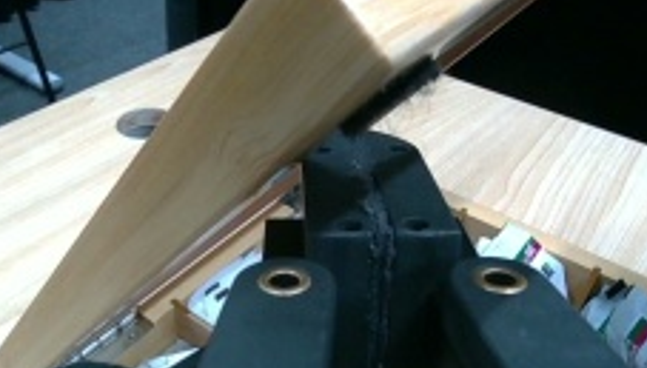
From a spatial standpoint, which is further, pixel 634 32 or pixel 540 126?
pixel 634 32

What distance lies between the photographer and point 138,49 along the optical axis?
7.064 ft

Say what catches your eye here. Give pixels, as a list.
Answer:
- box lid (277, 98)

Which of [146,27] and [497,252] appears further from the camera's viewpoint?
[146,27]

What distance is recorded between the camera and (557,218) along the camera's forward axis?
0.443 meters

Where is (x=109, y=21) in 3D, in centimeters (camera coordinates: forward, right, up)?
(232.6, -80.6, 61.1)

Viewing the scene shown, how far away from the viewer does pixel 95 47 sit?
7.038ft

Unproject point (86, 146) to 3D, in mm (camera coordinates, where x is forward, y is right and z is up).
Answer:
(482, -185, 29)

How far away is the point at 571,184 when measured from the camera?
0.479 m

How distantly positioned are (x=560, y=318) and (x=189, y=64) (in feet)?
1.875

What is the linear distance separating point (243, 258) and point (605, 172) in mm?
332

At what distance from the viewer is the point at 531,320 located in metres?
0.070

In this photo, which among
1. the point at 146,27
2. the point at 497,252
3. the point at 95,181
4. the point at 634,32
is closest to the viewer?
the point at 497,252

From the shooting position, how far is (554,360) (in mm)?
63

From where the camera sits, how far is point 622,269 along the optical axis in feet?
0.966

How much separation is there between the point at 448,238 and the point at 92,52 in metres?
2.236

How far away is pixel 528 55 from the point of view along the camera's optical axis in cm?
85.8

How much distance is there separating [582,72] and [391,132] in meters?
0.431
